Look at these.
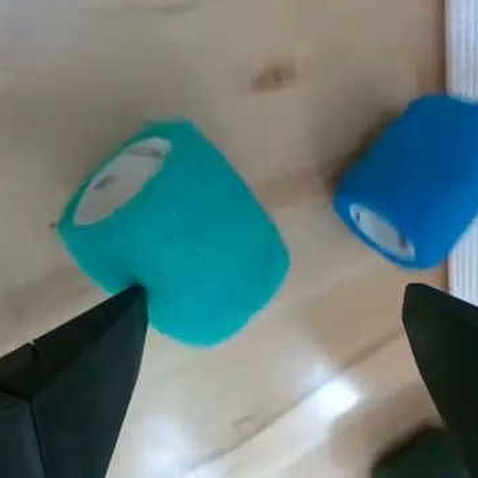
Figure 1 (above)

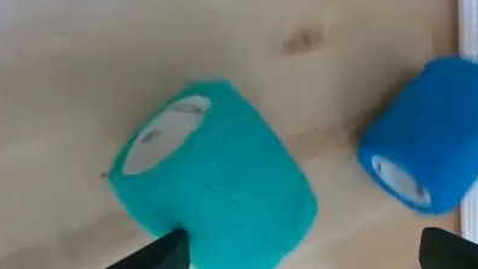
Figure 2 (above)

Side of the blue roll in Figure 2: right.
